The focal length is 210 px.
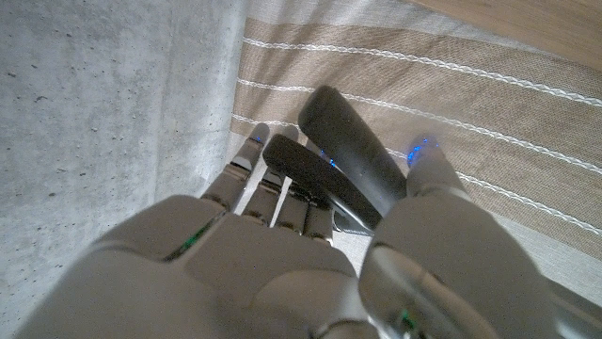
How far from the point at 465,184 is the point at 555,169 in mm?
159

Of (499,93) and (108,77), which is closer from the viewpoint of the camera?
(108,77)

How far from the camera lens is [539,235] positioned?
19.16 inches

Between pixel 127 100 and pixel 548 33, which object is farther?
pixel 127 100

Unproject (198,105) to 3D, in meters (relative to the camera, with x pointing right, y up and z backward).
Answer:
(-0.323, 0.199, -0.640)

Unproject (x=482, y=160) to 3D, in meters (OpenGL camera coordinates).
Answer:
(0.416, 0.036, -0.494)

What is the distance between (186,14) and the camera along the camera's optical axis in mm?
490

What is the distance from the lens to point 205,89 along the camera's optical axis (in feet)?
2.097

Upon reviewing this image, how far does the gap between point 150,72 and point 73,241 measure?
39.2cm

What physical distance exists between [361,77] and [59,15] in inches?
22.06

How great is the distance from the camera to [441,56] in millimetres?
474

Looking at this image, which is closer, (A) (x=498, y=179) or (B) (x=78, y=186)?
(B) (x=78, y=186)

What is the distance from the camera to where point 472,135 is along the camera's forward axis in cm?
48.9

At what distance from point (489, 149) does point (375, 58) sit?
0.328 metres

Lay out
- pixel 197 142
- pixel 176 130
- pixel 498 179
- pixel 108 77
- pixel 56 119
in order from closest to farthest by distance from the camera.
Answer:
pixel 56 119 < pixel 108 77 < pixel 498 179 < pixel 176 130 < pixel 197 142

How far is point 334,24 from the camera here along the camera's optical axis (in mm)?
525

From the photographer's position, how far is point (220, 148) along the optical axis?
839 mm

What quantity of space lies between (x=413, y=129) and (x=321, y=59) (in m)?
0.294

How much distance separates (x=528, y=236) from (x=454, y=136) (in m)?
0.277

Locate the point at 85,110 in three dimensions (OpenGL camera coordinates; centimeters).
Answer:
(-41.0, 11.4, -39.3)

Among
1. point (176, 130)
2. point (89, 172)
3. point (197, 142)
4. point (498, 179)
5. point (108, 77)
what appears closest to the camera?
point (108, 77)

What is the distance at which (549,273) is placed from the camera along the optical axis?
1.635 feet

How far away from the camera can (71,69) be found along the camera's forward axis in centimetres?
35.2
